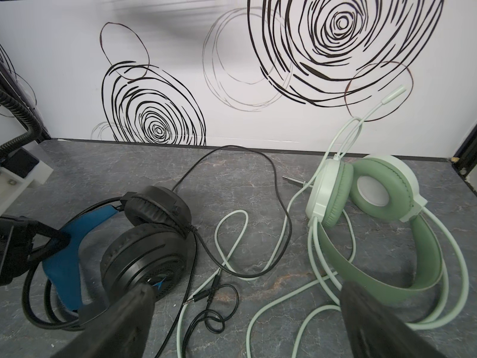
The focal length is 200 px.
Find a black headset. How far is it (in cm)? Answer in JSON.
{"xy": [150, 254], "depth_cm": 22.7}
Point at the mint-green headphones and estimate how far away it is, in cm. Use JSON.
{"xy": [378, 182], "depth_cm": 30.3}
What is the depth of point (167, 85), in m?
0.506
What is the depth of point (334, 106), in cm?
44.8
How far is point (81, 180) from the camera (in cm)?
48.2
